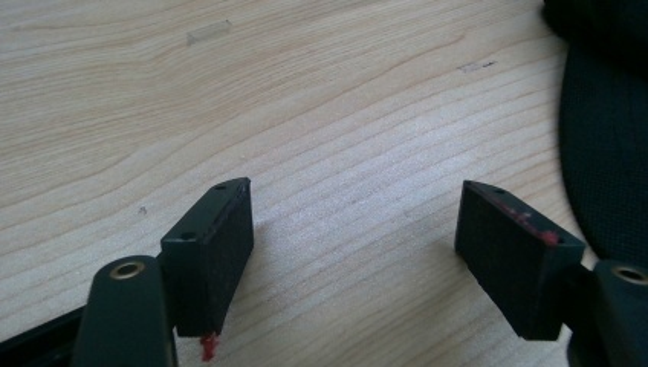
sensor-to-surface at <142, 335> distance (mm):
49
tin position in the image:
tin not found
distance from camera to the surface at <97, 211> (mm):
112
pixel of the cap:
<607, 153>
